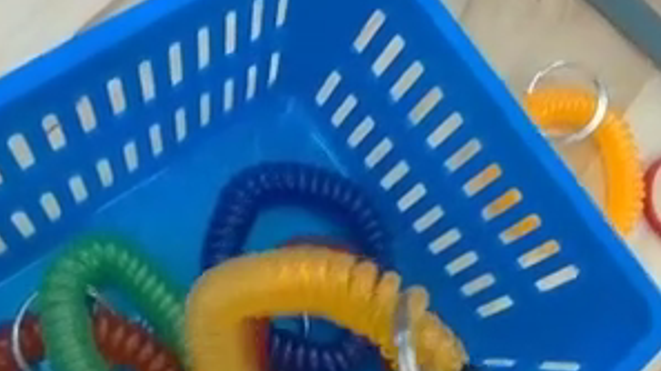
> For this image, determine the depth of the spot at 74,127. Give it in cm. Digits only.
14.6
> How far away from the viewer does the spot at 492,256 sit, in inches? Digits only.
6.8
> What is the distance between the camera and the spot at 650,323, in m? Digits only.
0.142
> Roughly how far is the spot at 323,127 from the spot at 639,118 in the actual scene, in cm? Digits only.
10.5
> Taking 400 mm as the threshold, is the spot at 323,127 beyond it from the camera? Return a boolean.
False
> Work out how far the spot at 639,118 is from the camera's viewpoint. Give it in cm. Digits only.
22.8
